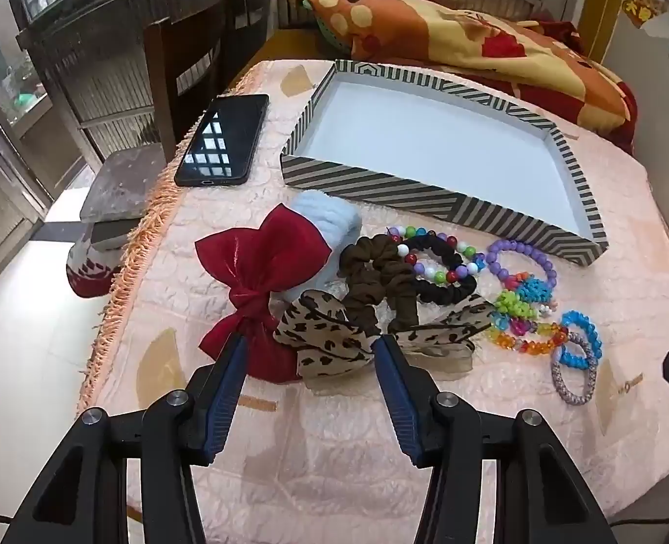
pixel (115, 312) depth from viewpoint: 19.1cm
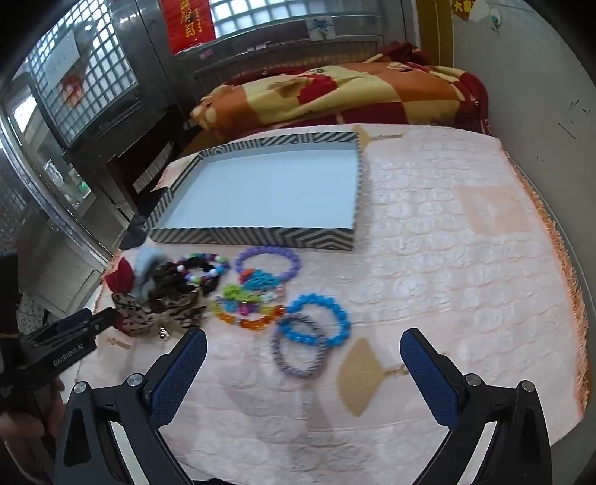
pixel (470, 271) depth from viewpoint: 20.7cm
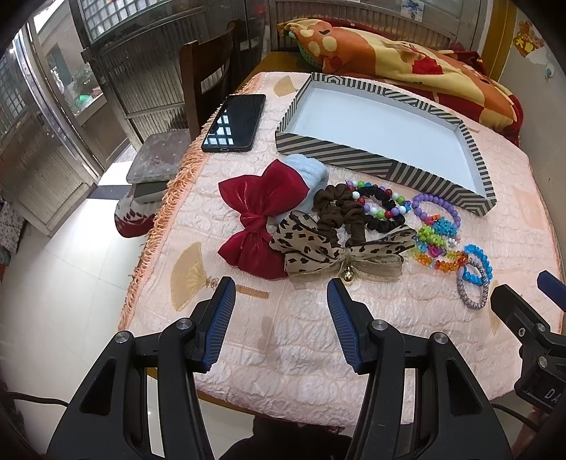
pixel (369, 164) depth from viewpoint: 23.5cm
